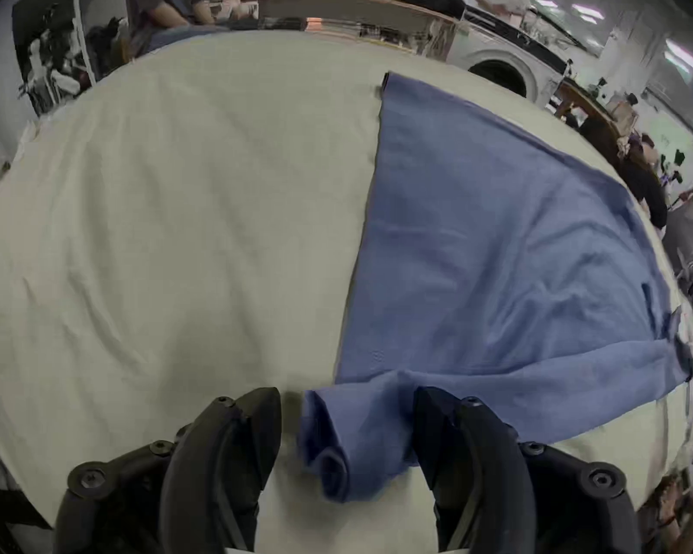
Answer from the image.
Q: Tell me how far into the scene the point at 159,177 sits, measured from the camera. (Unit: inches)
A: 5.3 inches
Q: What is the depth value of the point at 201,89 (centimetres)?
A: 19.6 centimetres
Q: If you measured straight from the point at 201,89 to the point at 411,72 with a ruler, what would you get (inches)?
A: 12.4 inches
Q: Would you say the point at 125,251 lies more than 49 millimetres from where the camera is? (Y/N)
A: Y
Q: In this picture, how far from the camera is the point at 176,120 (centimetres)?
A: 16.4 centimetres
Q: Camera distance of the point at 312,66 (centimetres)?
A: 24.9 centimetres
